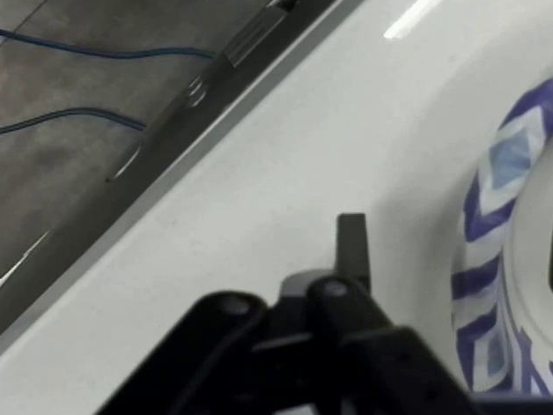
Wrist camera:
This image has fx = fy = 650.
The spot at (352,80) — depth in centimeters? Tell me briefly.
Somewhere near 18.5 centimeters.
When you look at this picture and think about how far things are from the camera, which would you say is nearer, the spot at (68,182) or the spot at (379,147)? Answer in a sentence.
That would be the spot at (379,147).
depth of the spot at (101,343)
Measure in centimeters. Tell me briefly.
20.2 centimeters from the camera.
Which of the two, the spot at (212,304) or the spot at (489,188), is further from the camera? Answer in a sentence.
That would be the spot at (489,188).
How far does the camera sit from the spot at (488,203) in centimeters? Tell me briefly.
Around 15.5 centimeters.
what's the real distance the spot at (68,182) to the spot at (488,203)
Measure in centimeters. Tell me briefly.
About 95.1 centimeters.
